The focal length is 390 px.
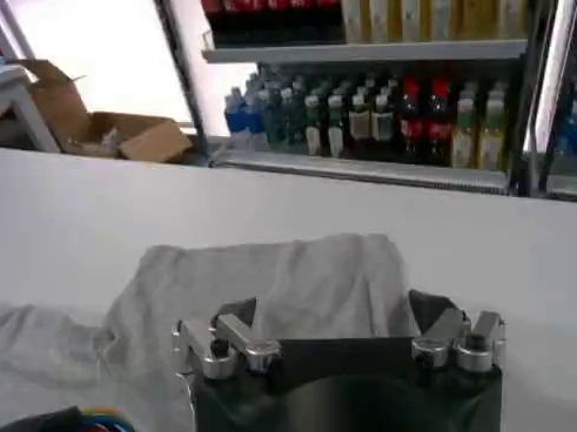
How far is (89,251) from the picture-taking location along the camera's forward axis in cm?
32.4

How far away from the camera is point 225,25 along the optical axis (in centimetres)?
118.0

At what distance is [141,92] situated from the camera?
238.4 centimetres

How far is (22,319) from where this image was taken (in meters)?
0.271

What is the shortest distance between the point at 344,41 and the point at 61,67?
226.4cm

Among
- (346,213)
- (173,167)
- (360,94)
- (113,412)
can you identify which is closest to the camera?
(113,412)

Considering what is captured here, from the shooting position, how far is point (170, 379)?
0.689 ft

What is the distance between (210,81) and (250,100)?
925 millimetres

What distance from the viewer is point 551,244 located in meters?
0.233

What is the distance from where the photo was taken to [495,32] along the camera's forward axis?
2.773ft

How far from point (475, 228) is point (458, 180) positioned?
828mm

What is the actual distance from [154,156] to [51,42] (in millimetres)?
1137

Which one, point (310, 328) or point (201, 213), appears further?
point (201, 213)

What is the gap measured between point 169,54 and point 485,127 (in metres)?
1.731

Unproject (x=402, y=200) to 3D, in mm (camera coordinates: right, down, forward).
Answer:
(91, -13, 303)

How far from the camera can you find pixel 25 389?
8.82 inches

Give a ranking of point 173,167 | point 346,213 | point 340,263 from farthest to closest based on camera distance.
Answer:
point 173,167, point 346,213, point 340,263

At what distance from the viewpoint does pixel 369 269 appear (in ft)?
0.811

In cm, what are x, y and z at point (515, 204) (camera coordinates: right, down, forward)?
(16.7, -0.8, 27.2)

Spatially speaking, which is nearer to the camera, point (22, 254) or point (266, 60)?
point (22, 254)

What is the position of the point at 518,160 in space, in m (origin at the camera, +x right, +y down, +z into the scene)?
(0.567, -0.138, 0.908)

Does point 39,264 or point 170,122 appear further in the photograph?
point 170,122

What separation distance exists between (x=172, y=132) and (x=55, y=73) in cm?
92.4
